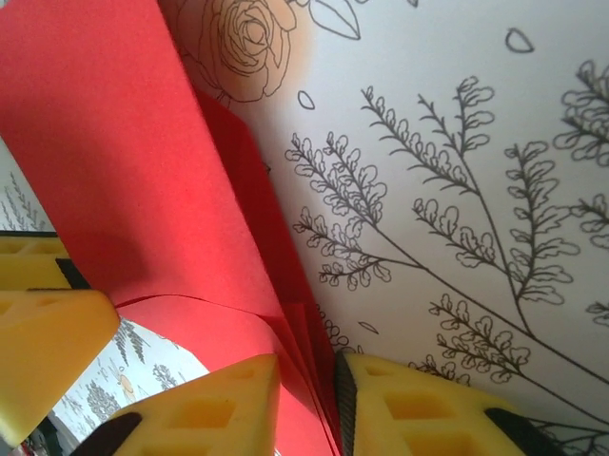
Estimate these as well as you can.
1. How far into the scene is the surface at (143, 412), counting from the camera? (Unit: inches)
2.5
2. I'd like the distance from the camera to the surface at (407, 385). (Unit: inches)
2.8
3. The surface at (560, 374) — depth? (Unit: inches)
2.5
